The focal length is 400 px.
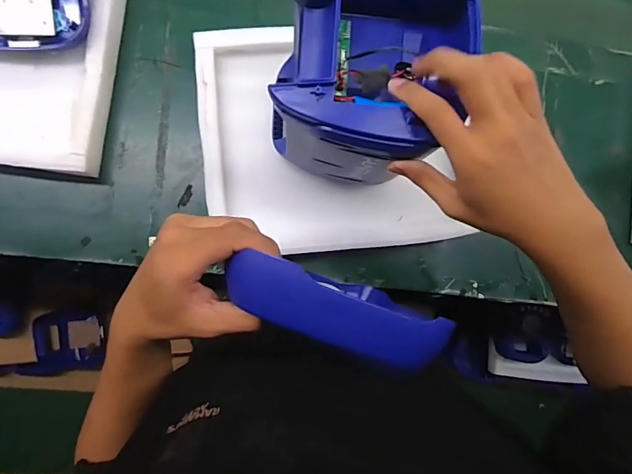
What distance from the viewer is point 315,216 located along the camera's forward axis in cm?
55.1

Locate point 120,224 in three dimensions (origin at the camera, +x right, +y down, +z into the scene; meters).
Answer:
(-0.263, -0.017, 0.535)

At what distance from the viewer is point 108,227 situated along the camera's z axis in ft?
1.75

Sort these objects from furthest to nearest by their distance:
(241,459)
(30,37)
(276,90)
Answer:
(30,37) → (276,90) → (241,459)

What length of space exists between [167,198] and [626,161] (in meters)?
0.68

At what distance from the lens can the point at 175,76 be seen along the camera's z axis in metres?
0.54

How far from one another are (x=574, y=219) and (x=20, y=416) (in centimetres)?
149.3

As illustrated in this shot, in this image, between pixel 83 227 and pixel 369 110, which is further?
pixel 83 227

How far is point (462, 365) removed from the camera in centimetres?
107.8

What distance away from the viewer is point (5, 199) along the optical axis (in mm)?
511

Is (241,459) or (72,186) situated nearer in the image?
(241,459)

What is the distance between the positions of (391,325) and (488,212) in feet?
0.43

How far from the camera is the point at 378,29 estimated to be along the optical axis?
1.301 feet

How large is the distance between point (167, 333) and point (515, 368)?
3.285 ft

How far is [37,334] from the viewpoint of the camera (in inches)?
42.83

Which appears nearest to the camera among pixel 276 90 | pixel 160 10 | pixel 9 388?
pixel 276 90

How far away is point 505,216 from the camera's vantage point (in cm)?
31.4

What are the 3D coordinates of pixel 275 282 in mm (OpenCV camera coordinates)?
(-27, 30, 265)

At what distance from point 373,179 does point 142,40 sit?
1.204 ft

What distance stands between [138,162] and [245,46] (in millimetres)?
209

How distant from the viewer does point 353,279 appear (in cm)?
56.4

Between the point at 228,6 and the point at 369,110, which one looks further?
the point at 228,6

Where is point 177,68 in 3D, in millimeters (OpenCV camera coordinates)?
(-188, -229, 541)
